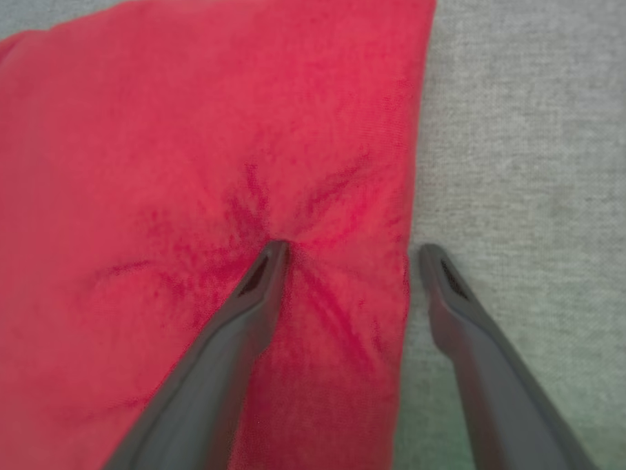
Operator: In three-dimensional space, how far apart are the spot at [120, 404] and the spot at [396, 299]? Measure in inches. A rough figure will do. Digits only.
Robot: 4
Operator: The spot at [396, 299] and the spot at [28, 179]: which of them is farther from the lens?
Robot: spot at [28, 179]
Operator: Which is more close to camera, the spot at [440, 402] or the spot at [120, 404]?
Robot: spot at [440, 402]
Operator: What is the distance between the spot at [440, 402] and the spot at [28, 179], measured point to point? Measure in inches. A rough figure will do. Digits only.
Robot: 6
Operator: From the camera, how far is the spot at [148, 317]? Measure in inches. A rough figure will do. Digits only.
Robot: 4
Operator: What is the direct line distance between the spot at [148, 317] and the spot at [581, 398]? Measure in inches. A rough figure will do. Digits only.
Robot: 5
